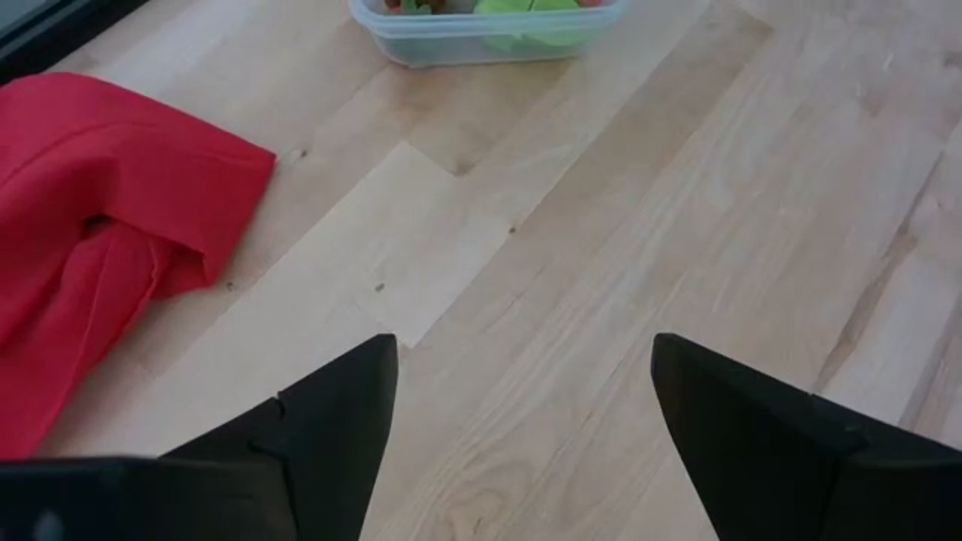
How far are the pincers' tips from the container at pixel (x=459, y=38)? Give it in centimetres. Just the number.
=> 25.0
Could you tell me how far to the left or right the red cloth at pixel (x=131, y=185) is from the fingers? Give it in centimetres.
=> left by 18.4
How far to go forward till I'm level with the red cloth? Give it in centimetres. Just the number.
=> 14.1
Does pointing the jaws straight at the red cloth require an upward or a downward shift in the gripper camera image?
=> up
